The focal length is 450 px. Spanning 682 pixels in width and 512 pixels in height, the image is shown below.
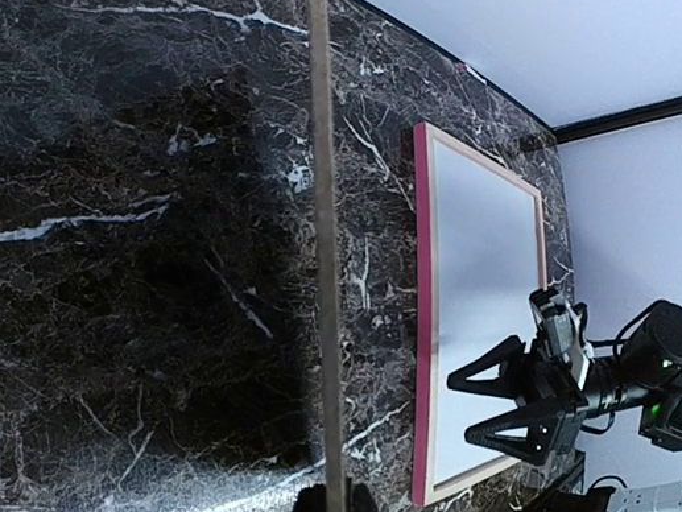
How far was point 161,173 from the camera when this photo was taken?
308mm

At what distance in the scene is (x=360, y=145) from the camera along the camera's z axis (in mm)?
456

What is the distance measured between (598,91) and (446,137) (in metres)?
0.466

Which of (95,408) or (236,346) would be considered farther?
(236,346)

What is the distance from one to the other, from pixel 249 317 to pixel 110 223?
0.422 feet

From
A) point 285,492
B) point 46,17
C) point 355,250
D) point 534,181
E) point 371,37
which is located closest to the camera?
point 46,17

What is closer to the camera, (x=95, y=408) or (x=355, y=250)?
(x=95, y=408)

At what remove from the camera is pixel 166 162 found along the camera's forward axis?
12.28 inches

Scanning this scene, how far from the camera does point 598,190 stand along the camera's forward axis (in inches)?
35.25

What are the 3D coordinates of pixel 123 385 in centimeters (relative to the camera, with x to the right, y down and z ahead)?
(-14.5, 8.7, 27.0)

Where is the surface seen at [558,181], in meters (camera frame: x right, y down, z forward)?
(0.451, -0.155, 0.858)

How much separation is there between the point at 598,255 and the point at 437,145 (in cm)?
59.1

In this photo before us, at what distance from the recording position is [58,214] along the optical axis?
0.254m

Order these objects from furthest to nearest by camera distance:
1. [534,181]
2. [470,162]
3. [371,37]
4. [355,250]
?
1. [534,181]
2. [470,162]
3. [371,37]
4. [355,250]

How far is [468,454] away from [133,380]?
16.32 inches

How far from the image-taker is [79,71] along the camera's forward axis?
26.9cm

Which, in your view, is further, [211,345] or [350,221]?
[350,221]

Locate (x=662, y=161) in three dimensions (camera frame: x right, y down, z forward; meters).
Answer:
(0.688, -0.202, 0.785)

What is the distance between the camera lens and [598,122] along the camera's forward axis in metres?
0.875

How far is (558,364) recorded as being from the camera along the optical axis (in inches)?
14.03

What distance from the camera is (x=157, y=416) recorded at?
0.283m

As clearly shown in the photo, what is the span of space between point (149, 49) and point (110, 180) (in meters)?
0.114

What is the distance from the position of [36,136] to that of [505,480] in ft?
2.302
